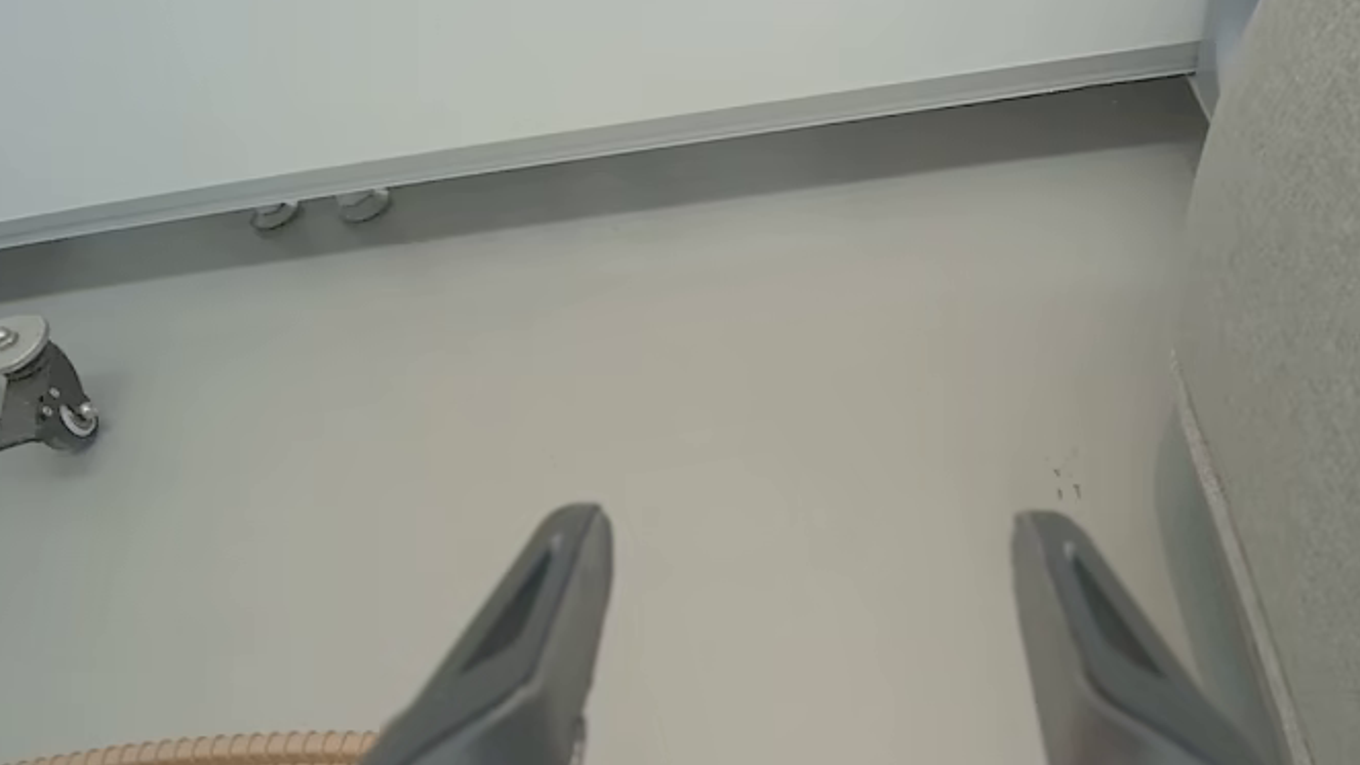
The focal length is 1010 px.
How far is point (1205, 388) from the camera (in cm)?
34.7
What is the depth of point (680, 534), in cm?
52.4
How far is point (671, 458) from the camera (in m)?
0.55
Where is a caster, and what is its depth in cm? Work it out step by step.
Position in the image: (48, 413)
Opposite edges: (46, 443), (49, 343)
Size in pixels = √((49 − 46)² + (443 − 343)²) = 100 px
Physical size ≈ 6.2 cm
Depth = focal length × physical size ÷ size in pixels = 1010 × 6.2 ÷ 100 = 62.6 cm
